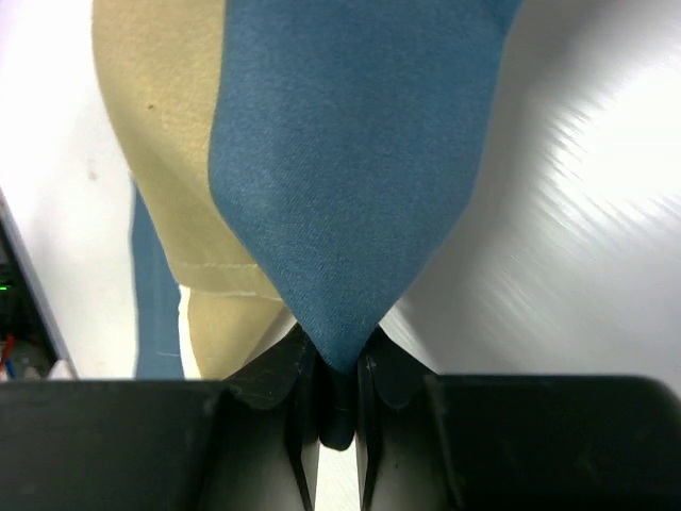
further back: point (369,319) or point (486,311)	point (486,311)
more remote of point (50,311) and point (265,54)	point (50,311)
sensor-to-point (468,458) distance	3 centimetres
